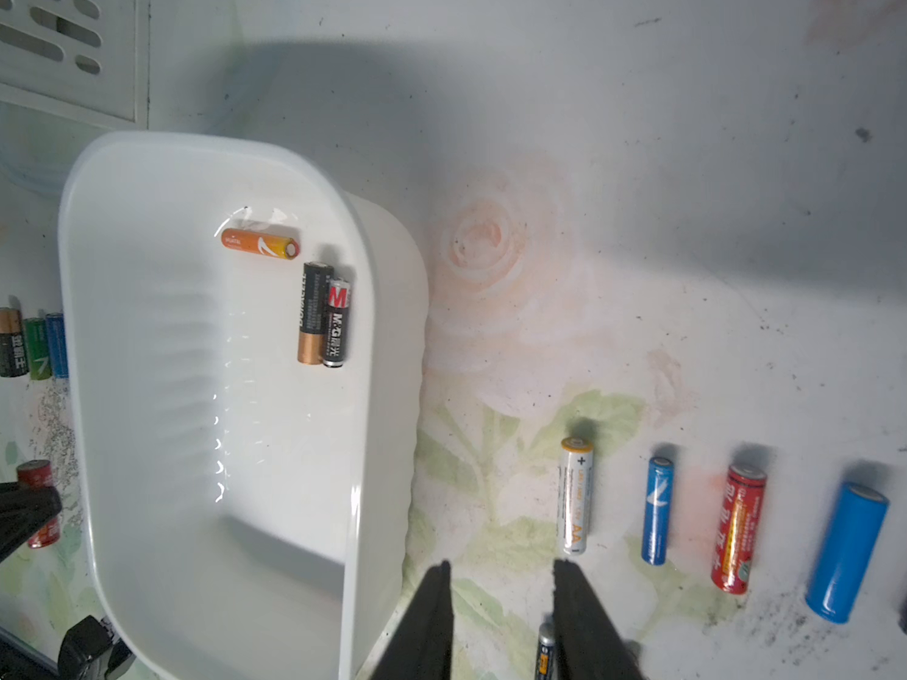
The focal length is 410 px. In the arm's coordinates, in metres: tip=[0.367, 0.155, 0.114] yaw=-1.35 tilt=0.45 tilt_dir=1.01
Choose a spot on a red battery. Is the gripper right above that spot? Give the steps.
Red battery: at (744, 479)
Spot straight below the gripper: (492, 578)
Gap right in the image ≈ 0.071 m
Gap up in the image ≈ -0.007 m (measured in the arm's xy plane; from this camera angle, the point appears above the landing spot)
Image right, in the arm's axes = (cos(yaw), sin(yaw)) = (cos(-1.35), sin(-1.35)) = (0.219, -0.976)
Image up, in the arm's axes = (-sin(yaw), cos(yaw)) = (0.976, 0.219)
Move = gap right × image right + gap up × image up = 0.071 × (0.219, -0.976) + (-0.007) × (0.976, 0.219) = (0.009, -0.071) m
New position = tip + move = (0.367, 0.155) + (0.009, -0.071) = (0.376, 0.084) m
Length of the move = √(0.009² + (-0.071)²) = 0.072 m
Lined up (within 0.02 m)? 0.072 ≥ 0.02, so no
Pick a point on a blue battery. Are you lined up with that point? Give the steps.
Blue battery: at (862, 507)
Spot straight below the gripper: (492, 578)
Gap right in the image ≈ 0.108 m
Gap up in the image ≈ -0.010 m (measured in the arm's xy plane; from this camera angle, the point appears above the landing spot)
Image right, in the arm's axes = (cos(yaw), sin(yaw)) = (cos(-1.35), sin(-1.35)) = (0.219, -0.976)
Image up, in the arm's axes = (-sin(yaw), cos(yaw)) = (0.976, 0.219)
Move = gap right × image right + gap up × image up = 0.108 × (0.219, -0.976) + (-0.010) × (0.976, 0.219) = (0.014, -0.108) m
New position = tip + move = (0.367, 0.155) + (0.014, -0.108) = (0.381, 0.047) m
Length of the move = √(0.014² + (-0.108)²) = 0.109 m
Lined up (within 0.02 m)? 0.109 ≥ 0.02, so no
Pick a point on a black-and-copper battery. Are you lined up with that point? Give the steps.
Black-and-copper battery: at (5, 316)
Spot straight below the gripper: (492, 578)
Gap right in the image ≈ -0.424 m
Gap up in the image ≈ 0.036 m
Image right, in the arm's axes = (cos(yaw), sin(yaw)) = (cos(-1.35), sin(-1.35)) = (0.219, -0.976)
Image up, in the arm's axes = (-sin(yaw), cos(yaw)) = (0.976, 0.219)
Move = gap right × image right + gap up × image up = -0.424 × (0.219, -0.976) + 0.036 × (0.976, 0.219) = (-0.058, 0.422) m
New position = tip + move = (0.367, 0.155) + (-0.058, 0.422) = (0.309, 0.577) m
Length of the move = √((-0.058)² + 0.422²) = 0.426 m
Lined up (within 0.02 m)? 0.426 ≥ 0.02, so no
